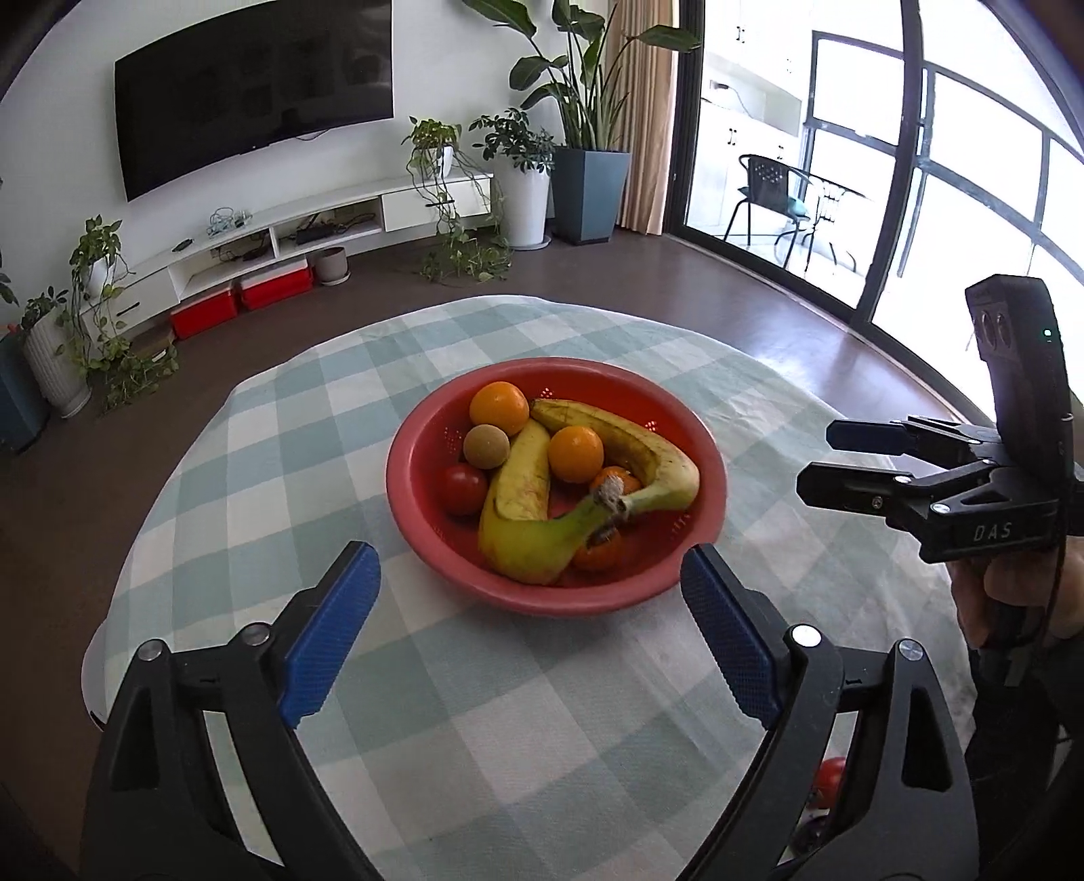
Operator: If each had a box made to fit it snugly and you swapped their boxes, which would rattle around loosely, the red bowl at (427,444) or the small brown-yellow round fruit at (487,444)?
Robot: the small brown-yellow round fruit
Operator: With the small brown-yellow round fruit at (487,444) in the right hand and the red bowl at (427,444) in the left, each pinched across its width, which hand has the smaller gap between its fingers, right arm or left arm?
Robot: right arm
